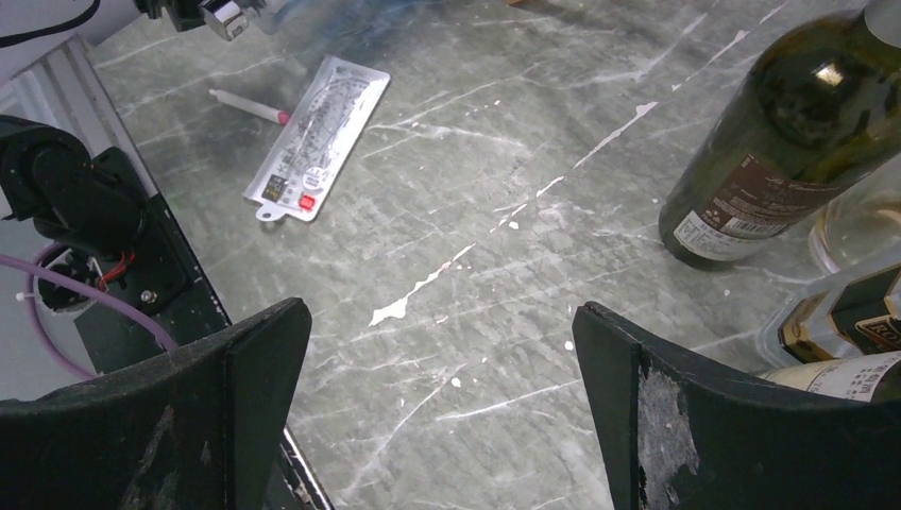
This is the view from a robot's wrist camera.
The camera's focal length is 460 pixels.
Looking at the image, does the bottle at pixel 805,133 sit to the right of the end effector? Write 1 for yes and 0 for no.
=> 1
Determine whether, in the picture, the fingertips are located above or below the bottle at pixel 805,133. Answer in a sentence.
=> The fingertips appear below the bottle at pixel 805,133 in the picture.
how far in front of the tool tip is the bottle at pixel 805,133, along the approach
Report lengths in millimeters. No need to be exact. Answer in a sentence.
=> Only counting the approach direction, the bottle at pixel 805,133 is forward of the fingertip plane by 91 mm.
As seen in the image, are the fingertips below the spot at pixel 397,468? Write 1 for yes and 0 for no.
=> 0.
